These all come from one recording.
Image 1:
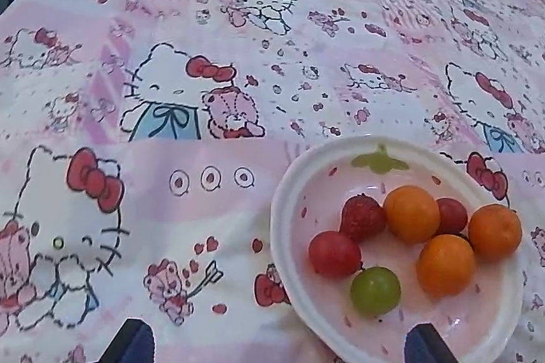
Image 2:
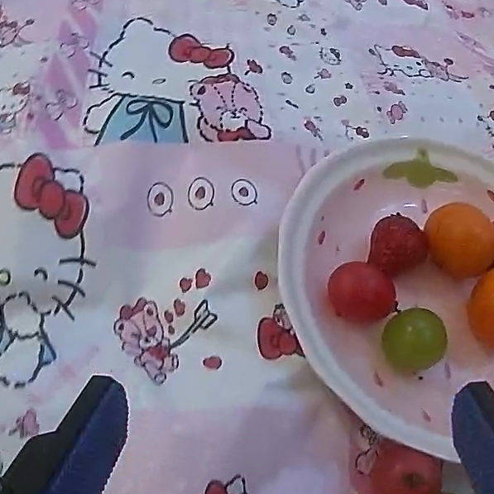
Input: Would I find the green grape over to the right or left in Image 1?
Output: right
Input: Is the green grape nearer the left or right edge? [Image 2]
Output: right
